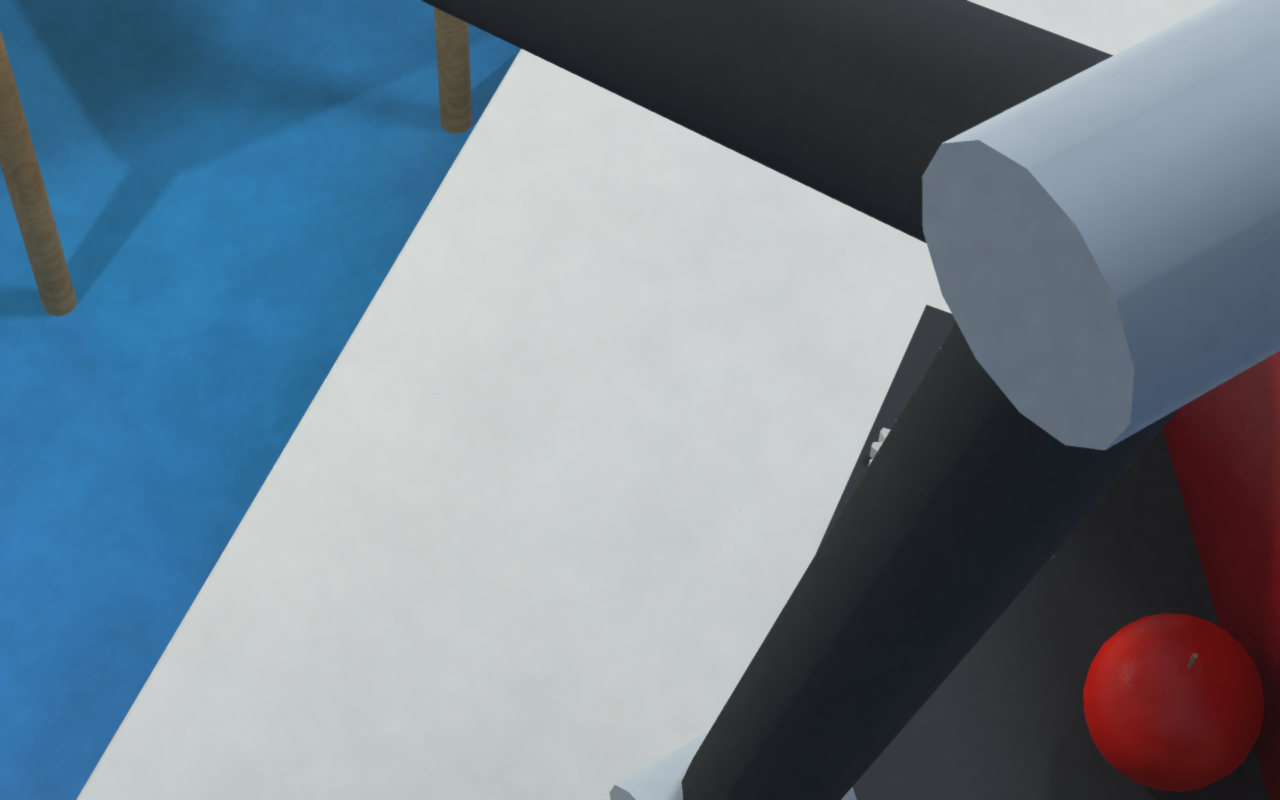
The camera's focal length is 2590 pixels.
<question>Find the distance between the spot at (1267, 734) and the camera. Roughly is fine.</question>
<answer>About 46 inches.</answer>
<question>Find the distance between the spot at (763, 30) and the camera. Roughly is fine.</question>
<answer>About 23 inches.</answer>
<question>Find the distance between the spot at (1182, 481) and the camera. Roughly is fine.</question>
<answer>About 49 inches.</answer>
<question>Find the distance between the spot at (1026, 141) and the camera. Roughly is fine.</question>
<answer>About 20 inches.</answer>
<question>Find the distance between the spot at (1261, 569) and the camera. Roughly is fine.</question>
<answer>About 45 inches.</answer>
